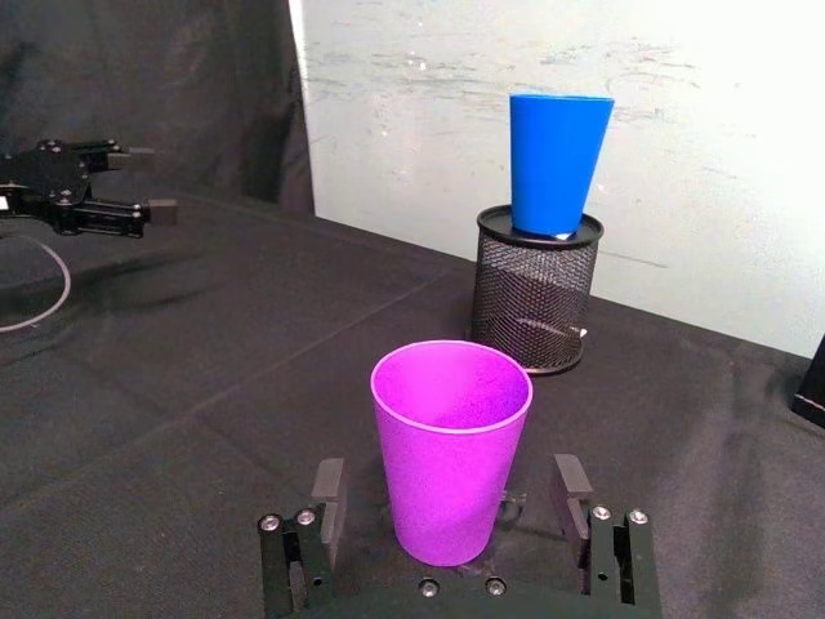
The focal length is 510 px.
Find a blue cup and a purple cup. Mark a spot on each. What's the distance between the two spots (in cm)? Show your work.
Blue cup: at (557, 132), depth ≈ 29.2 cm
Purple cup: at (451, 400), depth ≈ 23.7 cm
Difference across the image ≈ 15.9 cm
Depth difference = 29.2 - 23.7 = 5.5 cm
Total distance = √(difference across the image² + depth difference²) = √(15.9² + 5.5²) = 16.8 cm
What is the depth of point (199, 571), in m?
0.211
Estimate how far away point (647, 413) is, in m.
0.318
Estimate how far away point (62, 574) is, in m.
0.208
